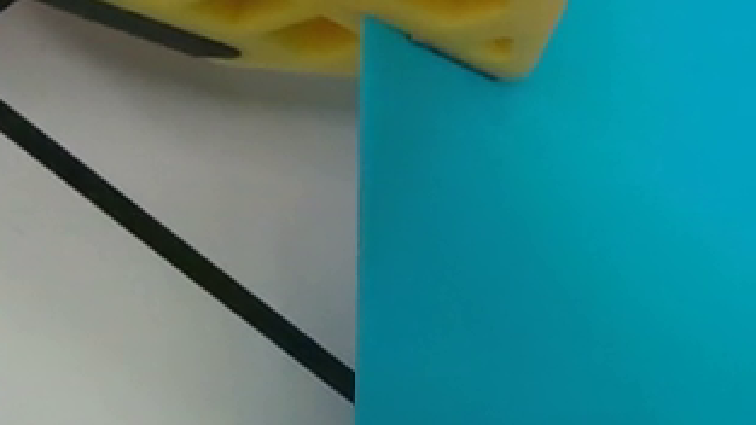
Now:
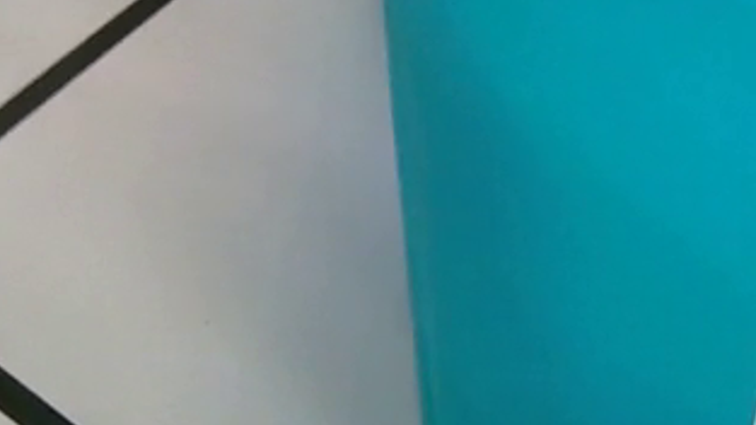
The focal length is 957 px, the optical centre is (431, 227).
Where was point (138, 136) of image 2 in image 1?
out of view
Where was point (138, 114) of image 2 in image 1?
out of view
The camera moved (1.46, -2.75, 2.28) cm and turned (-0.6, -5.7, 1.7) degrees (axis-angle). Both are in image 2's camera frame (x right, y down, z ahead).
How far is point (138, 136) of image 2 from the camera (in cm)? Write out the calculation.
Same point in image 1: out of view, so can't triangulate
Depth by eye ≈ 13.5 cm
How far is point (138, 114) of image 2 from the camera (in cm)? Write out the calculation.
Same point in image 1: out of view, so can't triangulate
Depth by eye ≈ 13.7 cm
